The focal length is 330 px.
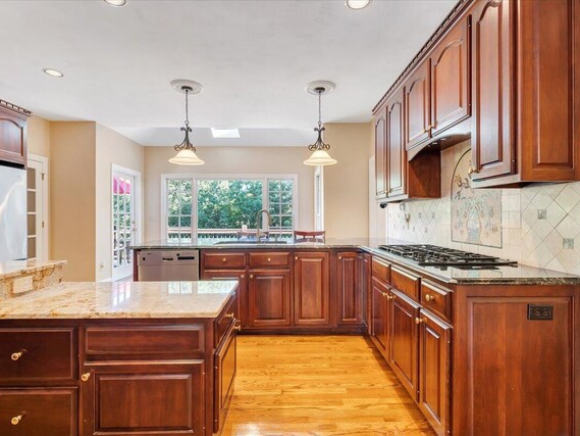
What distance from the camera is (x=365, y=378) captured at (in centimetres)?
250

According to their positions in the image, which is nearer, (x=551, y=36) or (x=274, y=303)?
(x=551, y=36)

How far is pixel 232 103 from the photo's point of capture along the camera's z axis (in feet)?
13.4

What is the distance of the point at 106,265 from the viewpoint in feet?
17.6

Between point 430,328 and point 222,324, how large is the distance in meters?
1.11

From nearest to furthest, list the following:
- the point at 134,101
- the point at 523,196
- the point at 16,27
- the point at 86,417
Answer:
the point at 86,417
the point at 523,196
the point at 16,27
the point at 134,101

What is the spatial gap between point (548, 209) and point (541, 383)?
86 centimetres

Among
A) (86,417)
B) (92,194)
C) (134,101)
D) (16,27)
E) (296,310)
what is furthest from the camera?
(92,194)

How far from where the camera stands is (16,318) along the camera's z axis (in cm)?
139

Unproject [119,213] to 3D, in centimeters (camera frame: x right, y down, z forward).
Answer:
(-315, -7, 613)

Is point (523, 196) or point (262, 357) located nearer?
point (523, 196)

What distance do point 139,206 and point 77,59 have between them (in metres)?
4.31

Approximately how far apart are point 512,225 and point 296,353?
2.02 meters

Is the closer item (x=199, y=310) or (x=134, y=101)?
(x=199, y=310)

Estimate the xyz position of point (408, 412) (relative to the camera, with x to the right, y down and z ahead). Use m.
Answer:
(0.75, 1.23, 2.07)

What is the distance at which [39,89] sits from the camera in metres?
3.74

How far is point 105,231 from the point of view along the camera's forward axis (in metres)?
5.37

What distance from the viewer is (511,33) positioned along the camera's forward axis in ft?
4.90

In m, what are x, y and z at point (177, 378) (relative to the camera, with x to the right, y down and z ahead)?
(-0.48, 0.69, 1.42)

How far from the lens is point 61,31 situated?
2.51 m

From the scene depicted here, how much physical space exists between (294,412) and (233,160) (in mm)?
5758

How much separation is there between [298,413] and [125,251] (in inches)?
215

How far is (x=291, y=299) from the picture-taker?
3387 millimetres
